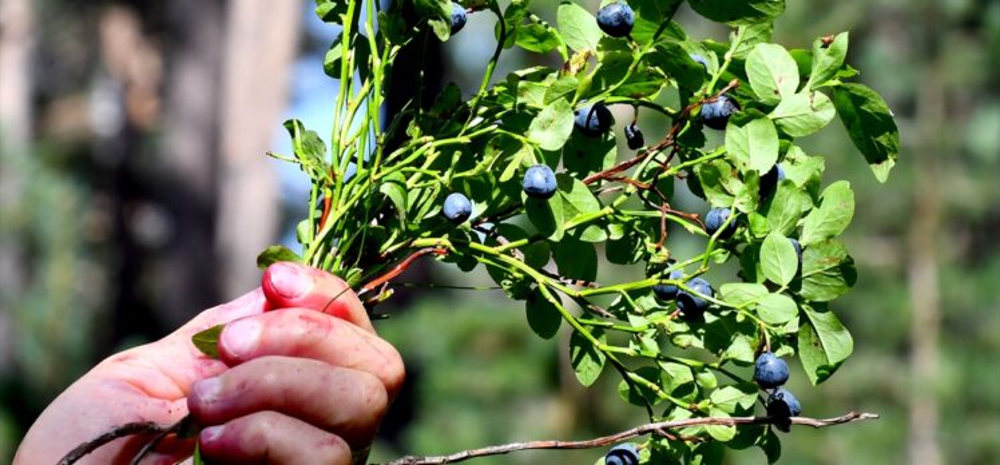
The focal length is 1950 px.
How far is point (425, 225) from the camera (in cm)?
56.1
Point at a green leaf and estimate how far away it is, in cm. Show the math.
Location: (869, 126)
Edges: (848, 84), (888, 178)
Apparent size = sqrt((888 - 848)**2 + (178 - 84)**2) = 102 px
Real size ~ 2.9 cm
Distance = focal length * real size / apparent size = 1950 * 2.9 / 102 = 55.4 cm
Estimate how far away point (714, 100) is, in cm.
53.9
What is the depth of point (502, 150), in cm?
54.6
